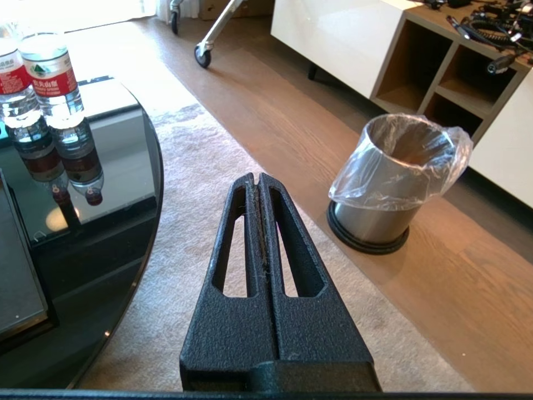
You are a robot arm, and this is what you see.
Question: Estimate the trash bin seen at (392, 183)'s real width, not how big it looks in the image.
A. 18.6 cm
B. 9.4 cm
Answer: A.

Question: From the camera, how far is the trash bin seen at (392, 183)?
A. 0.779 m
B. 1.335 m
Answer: A.

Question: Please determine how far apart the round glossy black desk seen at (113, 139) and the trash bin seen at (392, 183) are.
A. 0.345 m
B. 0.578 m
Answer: B.

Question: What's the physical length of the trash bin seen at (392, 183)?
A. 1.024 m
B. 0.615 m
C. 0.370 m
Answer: C.

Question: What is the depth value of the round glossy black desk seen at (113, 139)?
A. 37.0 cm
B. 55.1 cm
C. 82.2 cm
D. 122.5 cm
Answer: B.

